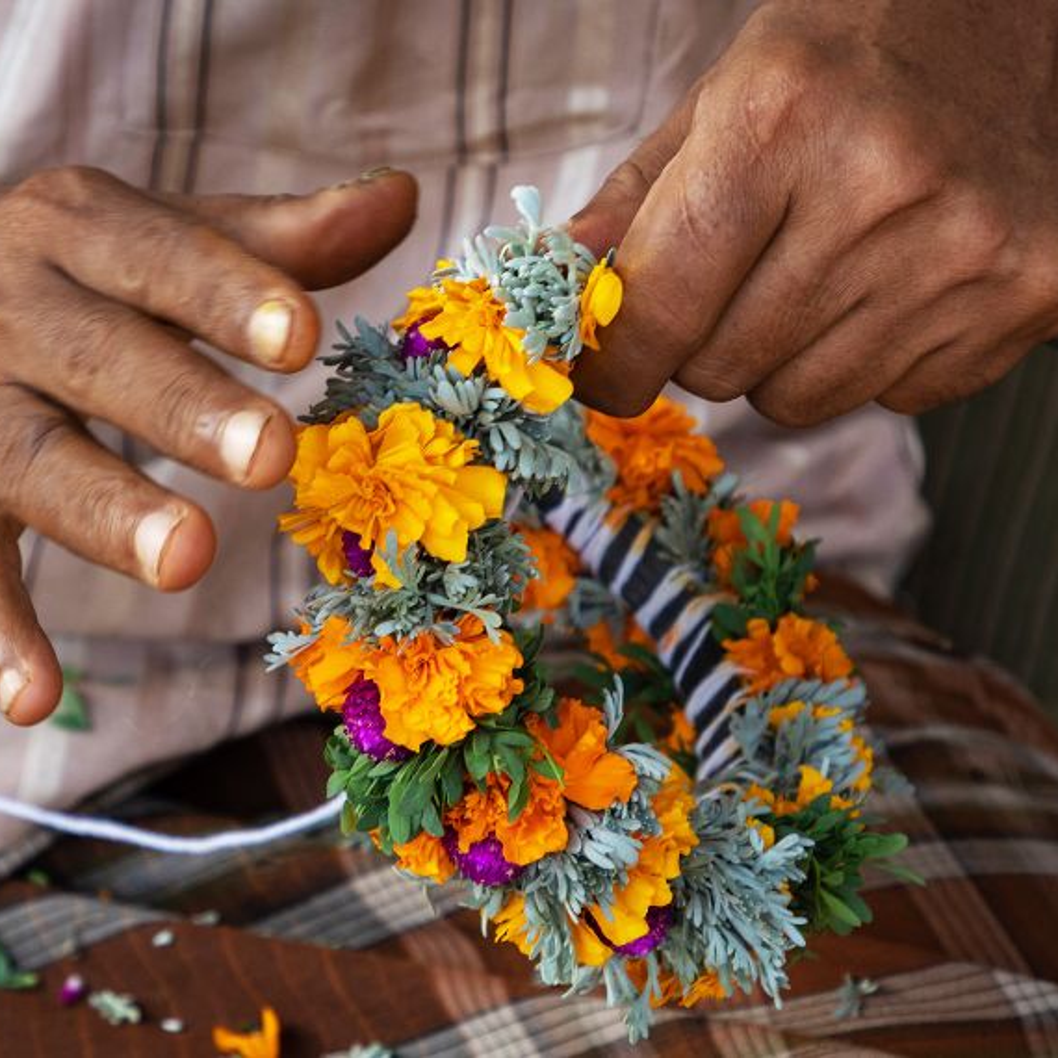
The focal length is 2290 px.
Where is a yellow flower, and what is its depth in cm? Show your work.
Location: (388, 489)
Edges: (296, 496), (505, 479)
Size in the image = √((505 − 296)² + (496 − 479)²) = 210 px
True size ≈ 4.8 cm
Distance from the camera = focal length × true size / size in the image = 2290 × 4.8 / 210 = 52.3 cm
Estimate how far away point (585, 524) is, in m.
0.679
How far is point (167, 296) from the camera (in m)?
0.566
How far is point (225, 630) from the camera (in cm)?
77.5
